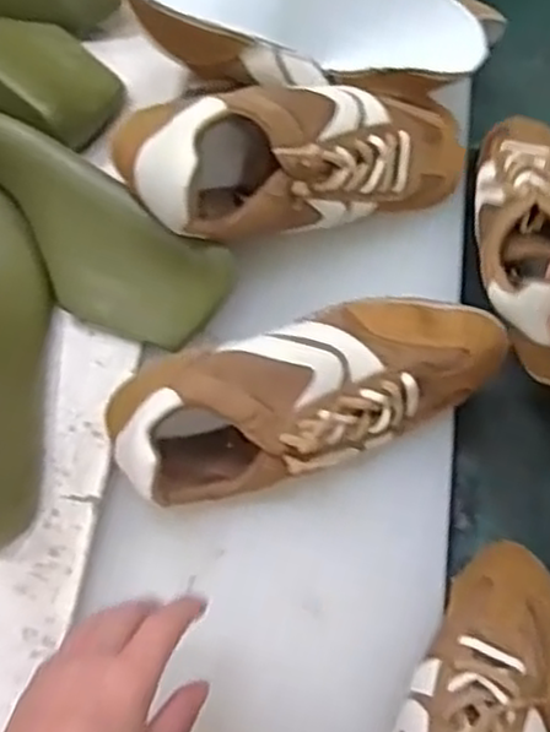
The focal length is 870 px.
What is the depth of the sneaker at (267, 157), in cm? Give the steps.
Edges: (124, 183), (456, 123)
Physical size across the line of sight: about 23.7 cm
Apparent size = sqrt((456 - 124)^2 + (183 - 123)^2) = 337 px
Depth = focal length * physical size / apparent size = 870 * 23.7 / 337 = 61.2 cm
